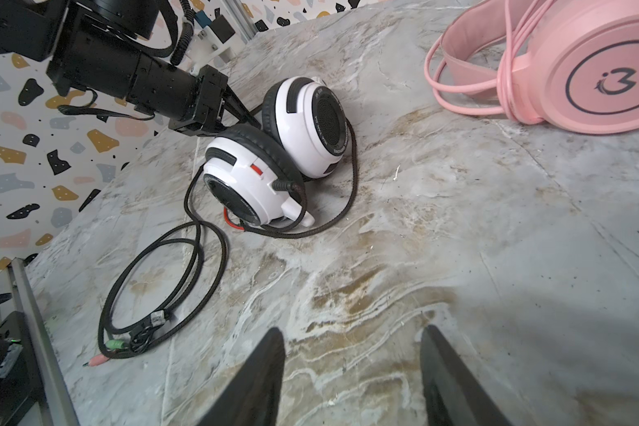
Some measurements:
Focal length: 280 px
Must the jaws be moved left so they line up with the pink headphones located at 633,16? No.
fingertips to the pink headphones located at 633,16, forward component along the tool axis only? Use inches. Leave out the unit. 4.3
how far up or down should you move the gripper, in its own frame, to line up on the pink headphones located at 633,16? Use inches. up: 3.8
